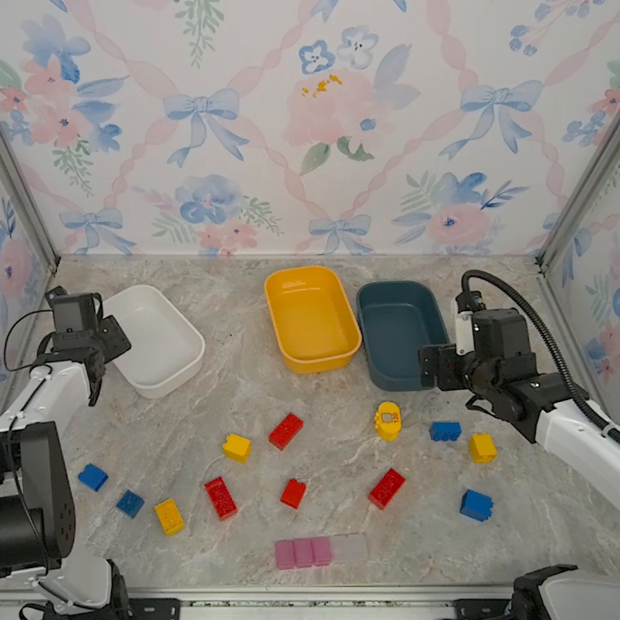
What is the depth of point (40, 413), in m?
0.525
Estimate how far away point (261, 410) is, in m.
0.984
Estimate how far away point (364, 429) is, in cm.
96.0
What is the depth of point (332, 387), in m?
1.017
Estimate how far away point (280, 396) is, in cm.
99.9
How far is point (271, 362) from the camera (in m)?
1.053
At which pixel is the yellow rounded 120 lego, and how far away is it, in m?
(389, 414), 0.946 m
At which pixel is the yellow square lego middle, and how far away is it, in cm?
(236, 448), 90.9 cm
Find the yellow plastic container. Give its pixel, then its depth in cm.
(312, 319), 116.4 cm
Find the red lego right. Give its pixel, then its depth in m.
(391, 480), 0.880 m
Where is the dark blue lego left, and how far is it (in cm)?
(130, 503), 85.8 cm
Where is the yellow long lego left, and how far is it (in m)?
(168, 509), 0.848 m
